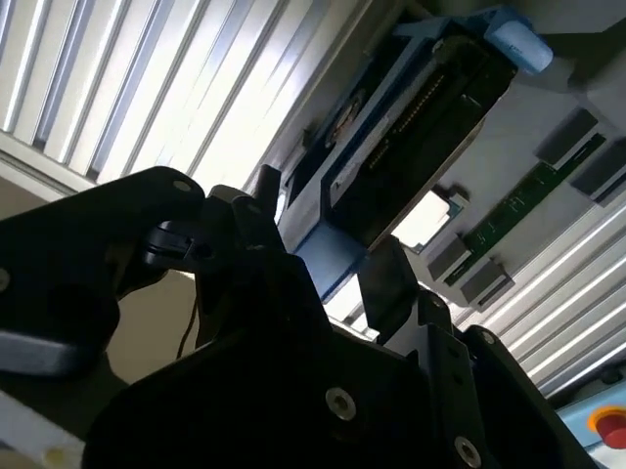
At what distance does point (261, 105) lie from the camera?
0.258 m

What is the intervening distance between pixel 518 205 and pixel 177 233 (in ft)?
0.789

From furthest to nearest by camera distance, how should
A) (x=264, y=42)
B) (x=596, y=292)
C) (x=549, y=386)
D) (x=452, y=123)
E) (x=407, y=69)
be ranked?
1. (x=549, y=386)
2. (x=596, y=292)
3. (x=264, y=42)
4. (x=407, y=69)
5. (x=452, y=123)

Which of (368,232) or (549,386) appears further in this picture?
(549,386)

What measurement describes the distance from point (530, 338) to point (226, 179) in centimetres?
29.9

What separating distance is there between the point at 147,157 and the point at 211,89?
0.071 metres

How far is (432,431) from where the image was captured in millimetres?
70

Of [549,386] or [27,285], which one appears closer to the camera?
[27,285]

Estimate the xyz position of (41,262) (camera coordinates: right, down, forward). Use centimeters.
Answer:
(-4.7, 0.5, 6.7)

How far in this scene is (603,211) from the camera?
286 millimetres

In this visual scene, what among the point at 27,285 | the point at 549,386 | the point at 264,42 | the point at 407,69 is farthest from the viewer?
the point at 549,386

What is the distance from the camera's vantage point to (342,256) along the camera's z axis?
130 mm

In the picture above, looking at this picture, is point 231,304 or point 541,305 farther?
point 541,305

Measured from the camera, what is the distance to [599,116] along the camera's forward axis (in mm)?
127

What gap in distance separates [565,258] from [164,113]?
323 mm

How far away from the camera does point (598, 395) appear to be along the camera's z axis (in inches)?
13.47

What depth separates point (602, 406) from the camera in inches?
13.31

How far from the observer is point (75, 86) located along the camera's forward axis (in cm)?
25.8

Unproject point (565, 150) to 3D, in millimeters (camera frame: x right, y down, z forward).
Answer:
(159, -52, 240)

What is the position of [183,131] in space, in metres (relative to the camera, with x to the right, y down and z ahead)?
(-0.090, -0.072, 0.269)

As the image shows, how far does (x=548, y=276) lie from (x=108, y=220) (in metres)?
0.333

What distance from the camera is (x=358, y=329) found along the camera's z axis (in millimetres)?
345
